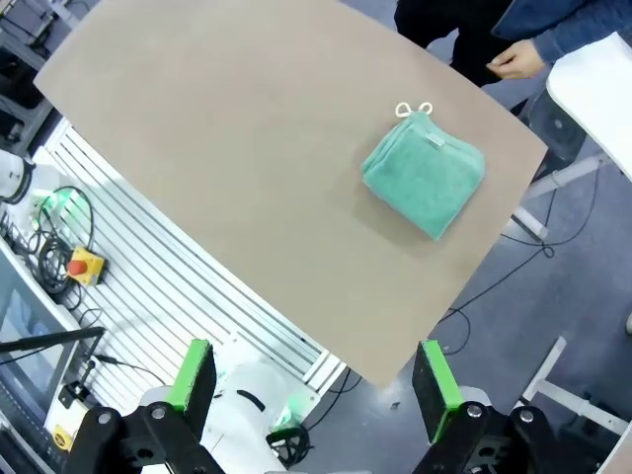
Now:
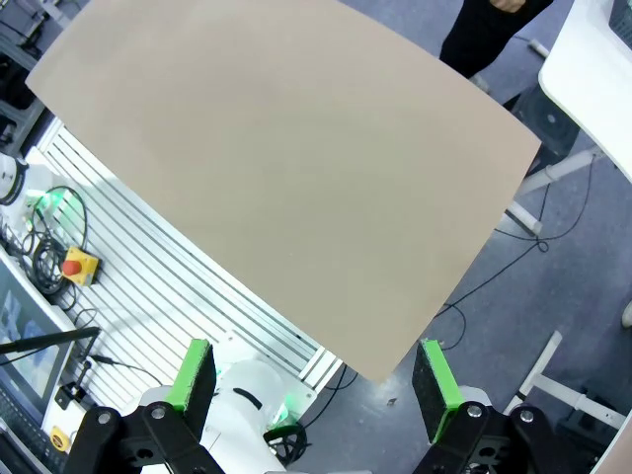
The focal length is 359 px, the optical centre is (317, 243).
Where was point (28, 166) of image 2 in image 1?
[35, 166]
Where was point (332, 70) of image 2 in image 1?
[339, 74]
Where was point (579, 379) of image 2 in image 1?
[582, 385]
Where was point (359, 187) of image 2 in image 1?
[366, 191]
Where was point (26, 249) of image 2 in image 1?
[32, 248]
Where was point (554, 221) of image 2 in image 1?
[560, 227]
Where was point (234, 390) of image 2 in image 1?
[237, 392]
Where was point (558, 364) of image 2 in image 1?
[562, 370]
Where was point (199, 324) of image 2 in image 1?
[204, 325]
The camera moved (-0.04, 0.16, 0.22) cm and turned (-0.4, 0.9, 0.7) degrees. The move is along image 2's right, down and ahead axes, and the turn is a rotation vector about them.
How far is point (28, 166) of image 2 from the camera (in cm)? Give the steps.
Same point in image 1: (35, 166)
Lens distortion: too large to triangulate
Depth ≈ 70.1 cm
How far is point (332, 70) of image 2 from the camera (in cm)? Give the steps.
Same point in image 1: (339, 74)
Lens distortion: too large to triangulate
Depth ≈ 65.7 cm
